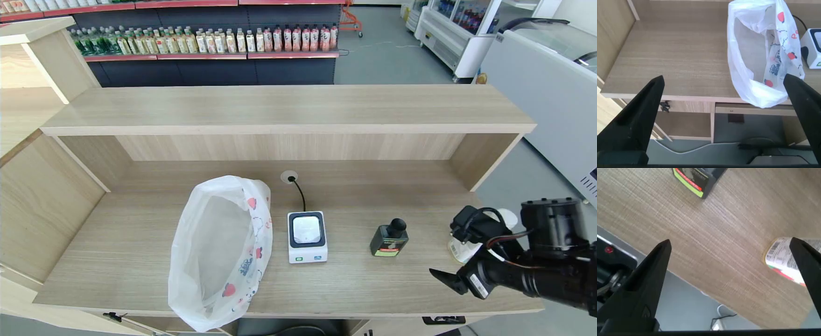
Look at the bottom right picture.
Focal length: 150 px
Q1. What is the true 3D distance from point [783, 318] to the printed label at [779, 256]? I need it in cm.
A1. 15.1 centimeters

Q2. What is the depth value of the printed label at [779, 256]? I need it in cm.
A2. 22.2 centimeters

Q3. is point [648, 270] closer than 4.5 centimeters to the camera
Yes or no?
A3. no

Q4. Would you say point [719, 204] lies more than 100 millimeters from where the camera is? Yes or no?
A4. yes

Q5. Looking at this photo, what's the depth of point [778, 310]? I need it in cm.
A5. 29.2 centimeters

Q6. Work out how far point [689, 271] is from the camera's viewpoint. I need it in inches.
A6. 10.1 inches

